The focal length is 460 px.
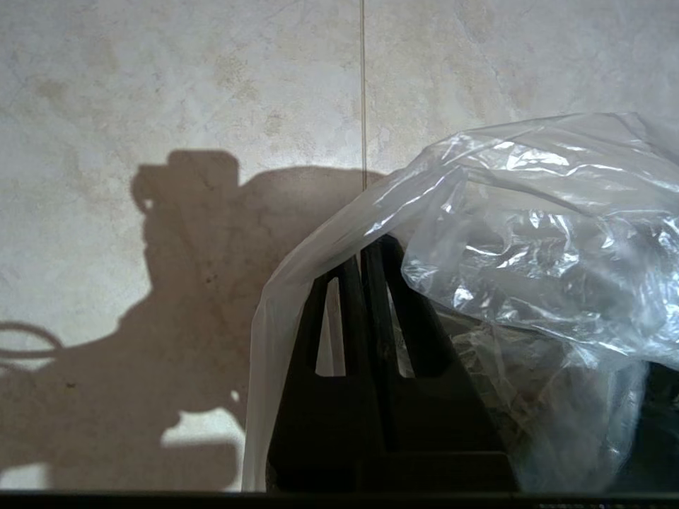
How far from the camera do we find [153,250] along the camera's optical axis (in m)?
0.354

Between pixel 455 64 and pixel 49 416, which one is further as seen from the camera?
pixel 455 64

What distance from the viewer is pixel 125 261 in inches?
13.73

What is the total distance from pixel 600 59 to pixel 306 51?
27.4 cm

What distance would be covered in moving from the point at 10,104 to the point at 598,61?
19.69 inches

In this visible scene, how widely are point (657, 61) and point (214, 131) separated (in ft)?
1.368

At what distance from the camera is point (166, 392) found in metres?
0.356

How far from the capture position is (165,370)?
1.167 feet

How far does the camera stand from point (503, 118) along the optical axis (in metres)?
0.420

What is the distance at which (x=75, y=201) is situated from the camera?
1.116 ft

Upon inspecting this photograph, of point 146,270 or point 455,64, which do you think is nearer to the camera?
point 146,270

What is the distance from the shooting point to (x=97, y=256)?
13.54 inches

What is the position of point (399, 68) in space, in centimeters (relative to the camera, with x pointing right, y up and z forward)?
(4.9, 15.9, 39.7)

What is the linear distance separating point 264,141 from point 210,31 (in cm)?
9.6

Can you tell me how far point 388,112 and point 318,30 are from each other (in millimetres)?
88

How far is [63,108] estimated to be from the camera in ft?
1.106

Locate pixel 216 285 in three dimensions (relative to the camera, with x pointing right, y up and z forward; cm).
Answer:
(-10.2, -2.4, 36.5)

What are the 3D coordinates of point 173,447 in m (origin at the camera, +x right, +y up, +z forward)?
(-0.134, -0.154, 0.357)

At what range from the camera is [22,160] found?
0.331 meters

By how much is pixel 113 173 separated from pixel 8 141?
78mm

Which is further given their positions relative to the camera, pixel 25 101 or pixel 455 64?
pixel 455 64
